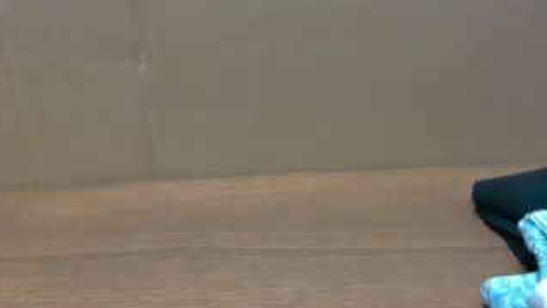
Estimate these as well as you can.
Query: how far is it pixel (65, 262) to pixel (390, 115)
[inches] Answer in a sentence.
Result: distance from pixel (65, 262) to pixel (390, 115) is roughly 14.5 inches
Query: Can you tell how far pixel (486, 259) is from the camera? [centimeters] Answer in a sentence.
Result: The camera sees pixel (486, 259) at a depth of 45.9 centimeters.
